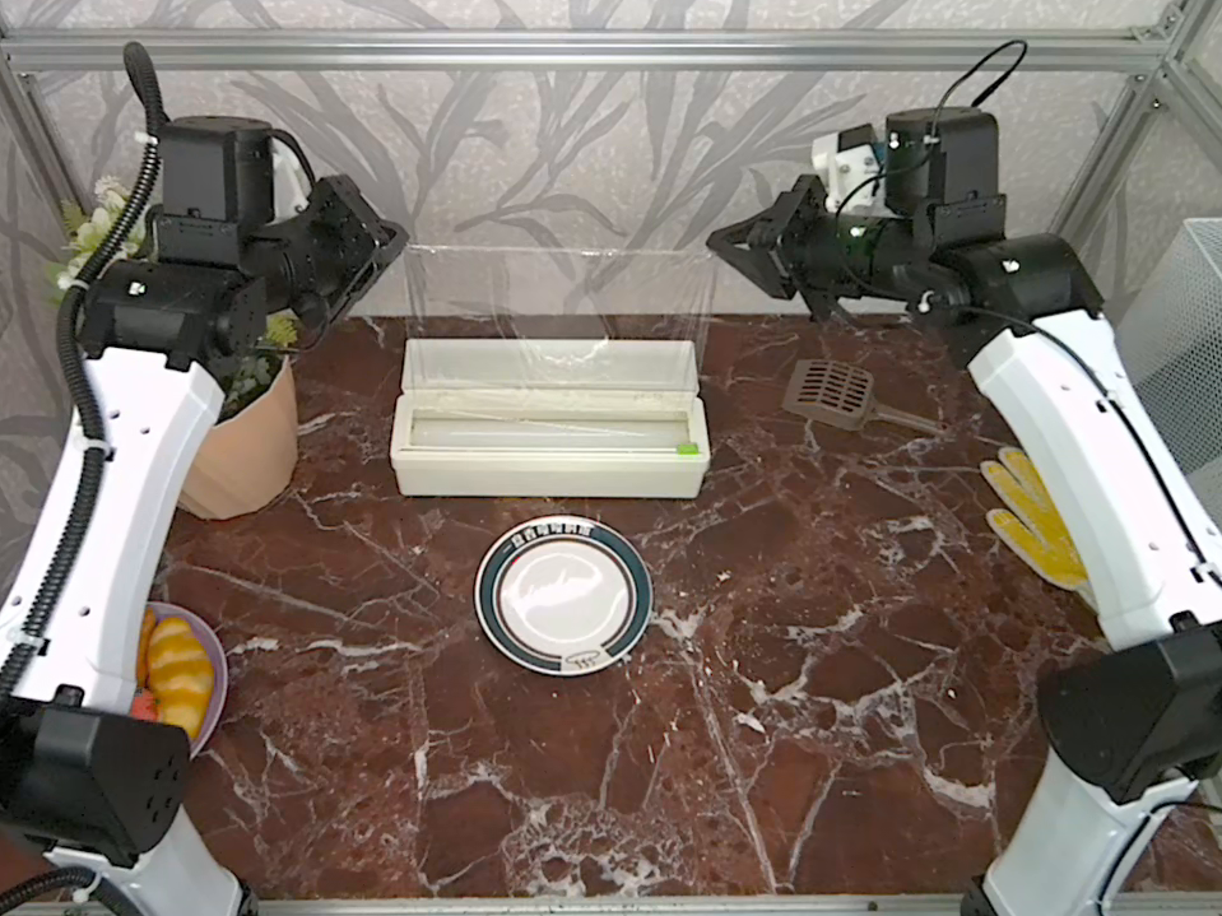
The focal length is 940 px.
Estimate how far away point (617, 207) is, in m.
1.148
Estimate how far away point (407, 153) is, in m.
1.082
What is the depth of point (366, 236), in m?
0.638
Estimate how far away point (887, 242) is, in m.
0.633
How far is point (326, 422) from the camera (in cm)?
113.5
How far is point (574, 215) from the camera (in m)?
1.156
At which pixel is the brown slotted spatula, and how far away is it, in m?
(836, 393), 1.128 m
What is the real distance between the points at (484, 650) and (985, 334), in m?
0.580
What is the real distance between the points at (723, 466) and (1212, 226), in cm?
51.5
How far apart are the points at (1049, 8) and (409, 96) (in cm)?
66.7
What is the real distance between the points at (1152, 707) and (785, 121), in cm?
76.0
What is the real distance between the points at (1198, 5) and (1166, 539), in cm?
70.7
